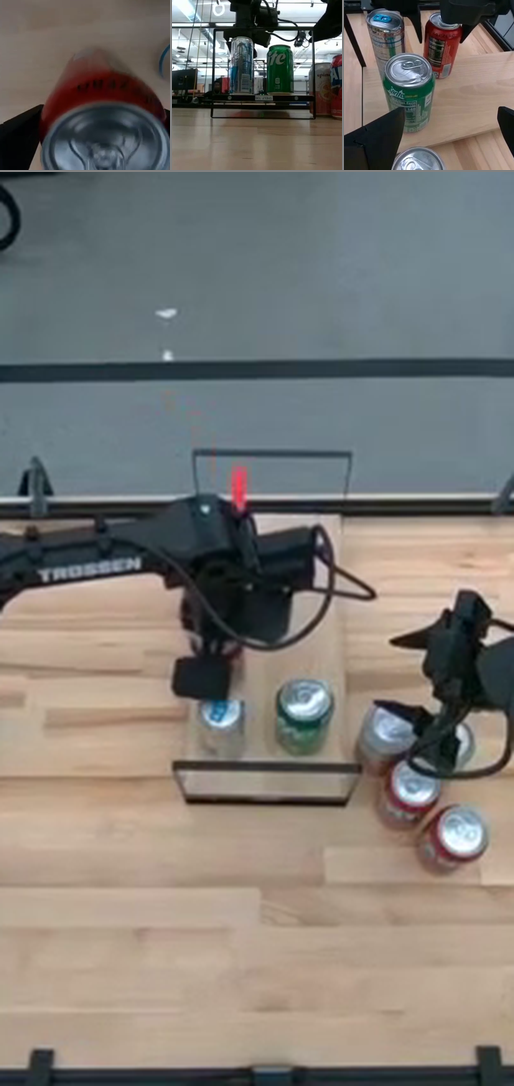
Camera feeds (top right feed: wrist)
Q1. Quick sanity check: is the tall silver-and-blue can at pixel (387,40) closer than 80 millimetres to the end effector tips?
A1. No

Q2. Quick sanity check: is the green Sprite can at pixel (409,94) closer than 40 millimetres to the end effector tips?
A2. No

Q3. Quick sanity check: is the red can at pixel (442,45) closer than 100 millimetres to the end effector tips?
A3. No

